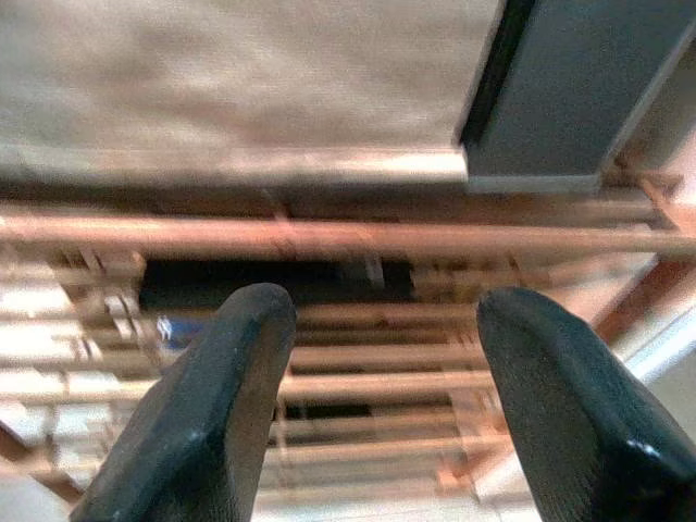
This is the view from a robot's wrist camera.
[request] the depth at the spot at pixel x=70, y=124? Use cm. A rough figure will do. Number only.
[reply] 20
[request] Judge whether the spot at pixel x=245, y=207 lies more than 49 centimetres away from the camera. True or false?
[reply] False.
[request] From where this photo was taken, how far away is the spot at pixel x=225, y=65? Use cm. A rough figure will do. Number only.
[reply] 19
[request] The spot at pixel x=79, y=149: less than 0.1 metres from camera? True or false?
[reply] False.
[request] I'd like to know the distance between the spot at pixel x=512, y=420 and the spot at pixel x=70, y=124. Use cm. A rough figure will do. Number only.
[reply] 22
